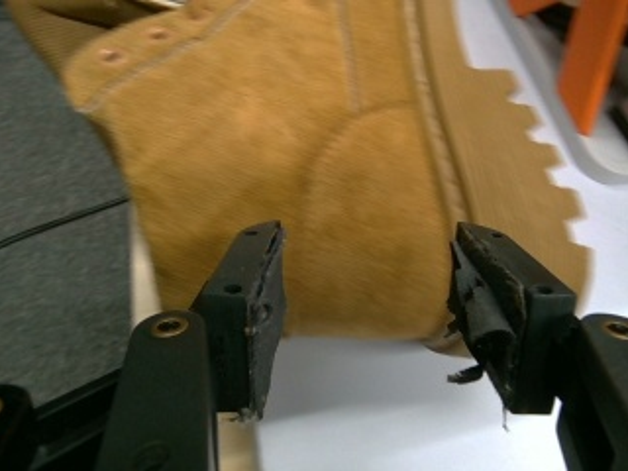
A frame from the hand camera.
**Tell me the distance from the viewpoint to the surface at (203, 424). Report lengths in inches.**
2.1 inches

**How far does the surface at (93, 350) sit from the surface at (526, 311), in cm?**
83.3 centimetres

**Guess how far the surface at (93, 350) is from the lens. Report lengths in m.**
0.764 metres

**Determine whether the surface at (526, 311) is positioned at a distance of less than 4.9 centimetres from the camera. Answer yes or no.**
no

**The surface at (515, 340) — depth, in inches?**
3.0 inches

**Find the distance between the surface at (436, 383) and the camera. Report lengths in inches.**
7.5 inches

